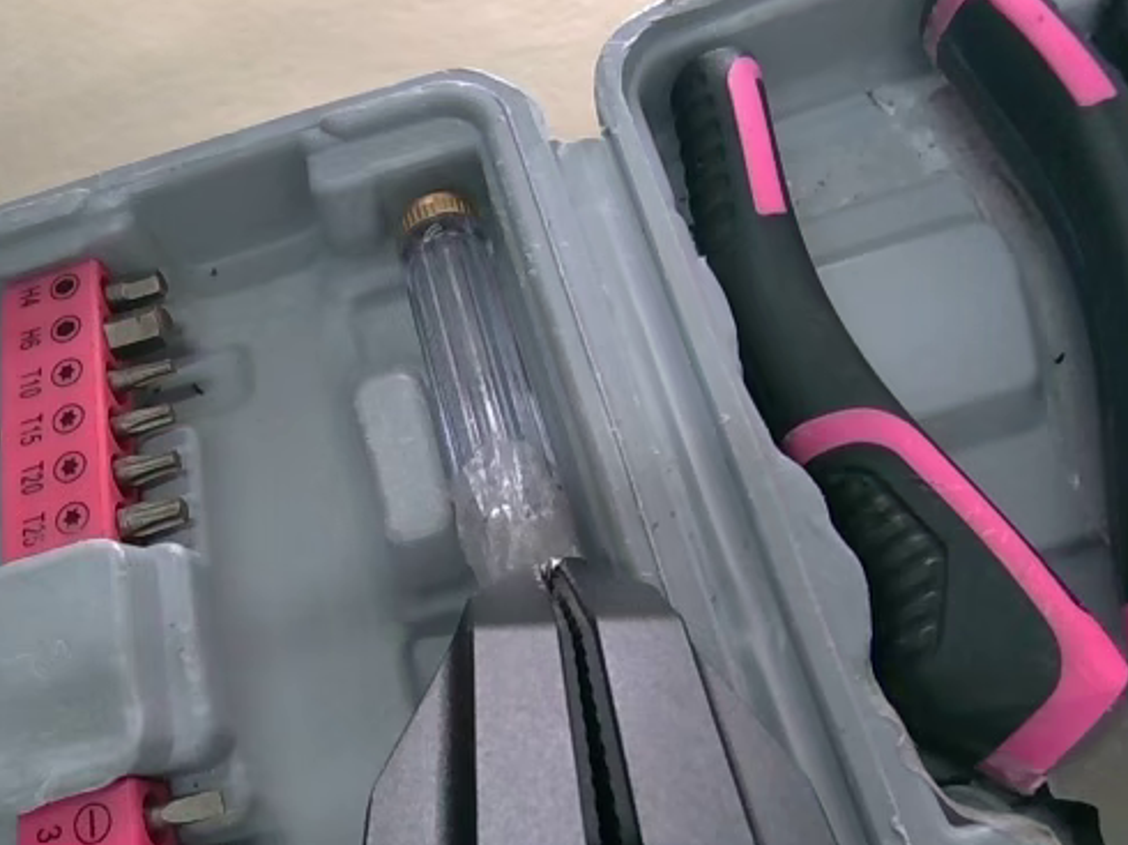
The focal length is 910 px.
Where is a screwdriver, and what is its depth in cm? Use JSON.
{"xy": [993, 661], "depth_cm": 9.0}
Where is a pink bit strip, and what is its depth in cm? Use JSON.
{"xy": [1094, 671], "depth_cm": 8.7}
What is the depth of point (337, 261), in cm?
13.4
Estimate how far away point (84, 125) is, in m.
0.168
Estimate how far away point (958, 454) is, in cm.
10.8
